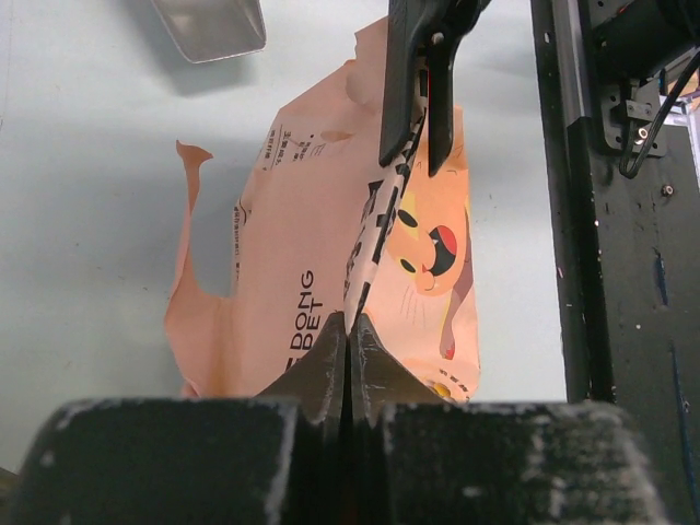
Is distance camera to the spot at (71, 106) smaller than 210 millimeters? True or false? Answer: false
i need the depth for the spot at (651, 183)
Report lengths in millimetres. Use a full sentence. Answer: Looking through the camera, the spot at (651, 183) is about 380 millimeters away.
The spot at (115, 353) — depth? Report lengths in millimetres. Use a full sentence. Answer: In this image, the depth of the spot at (115, 353) is roughly 251 millimeters.
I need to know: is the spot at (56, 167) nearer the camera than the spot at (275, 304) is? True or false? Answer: false
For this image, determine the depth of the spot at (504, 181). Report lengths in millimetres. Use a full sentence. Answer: The depth of the spot at (504, 181) is 349 millimeters.
